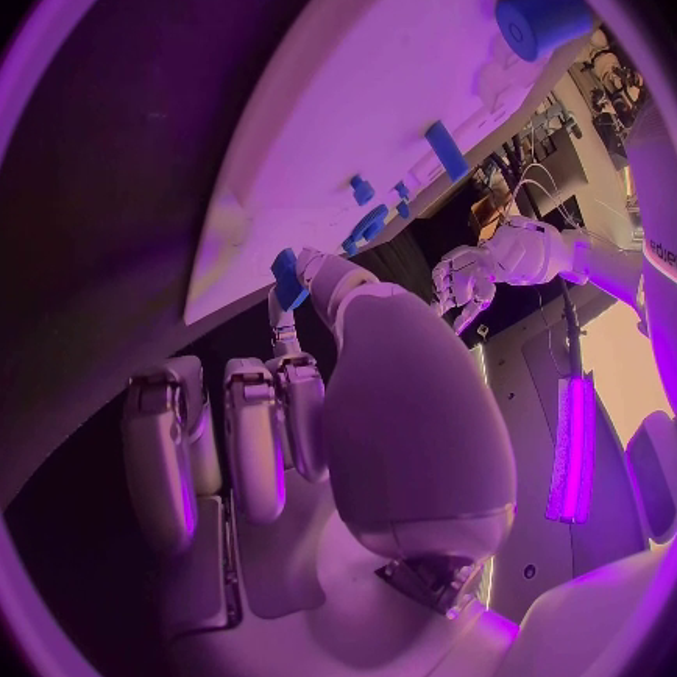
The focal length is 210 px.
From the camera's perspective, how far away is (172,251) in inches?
3.45

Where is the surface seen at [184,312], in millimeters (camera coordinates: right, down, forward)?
(-120, -16, 138)

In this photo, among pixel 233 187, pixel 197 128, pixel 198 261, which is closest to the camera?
pixel 197 128

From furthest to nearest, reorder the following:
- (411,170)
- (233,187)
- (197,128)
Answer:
(411,170) > (233,187) > (197,128)

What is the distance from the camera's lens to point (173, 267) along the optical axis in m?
0.10

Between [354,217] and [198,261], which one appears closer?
[198,261]

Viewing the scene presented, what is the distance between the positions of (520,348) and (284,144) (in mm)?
3008

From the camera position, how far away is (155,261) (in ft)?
0.27

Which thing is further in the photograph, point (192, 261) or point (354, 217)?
point (354, 217)

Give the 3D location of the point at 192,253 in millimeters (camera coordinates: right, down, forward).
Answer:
(-86, -40, 102)

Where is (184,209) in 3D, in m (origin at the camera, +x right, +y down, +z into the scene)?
(-0.071, -0.048, 0.075)

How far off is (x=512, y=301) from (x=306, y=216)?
3258 mm

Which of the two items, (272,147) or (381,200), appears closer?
(272,147)

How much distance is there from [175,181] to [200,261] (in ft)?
0.16

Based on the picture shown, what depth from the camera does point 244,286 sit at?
182mm

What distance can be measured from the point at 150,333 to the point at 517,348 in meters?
3.08

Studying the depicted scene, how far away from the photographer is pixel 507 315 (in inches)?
93.60

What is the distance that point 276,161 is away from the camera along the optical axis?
0.220 ft

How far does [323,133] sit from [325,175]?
0.092ft

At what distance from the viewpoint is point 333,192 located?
12.0 centimetres

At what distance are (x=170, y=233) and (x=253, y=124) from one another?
0.06 metres

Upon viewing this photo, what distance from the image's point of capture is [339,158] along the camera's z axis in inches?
3.60

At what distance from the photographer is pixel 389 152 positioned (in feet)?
0.39
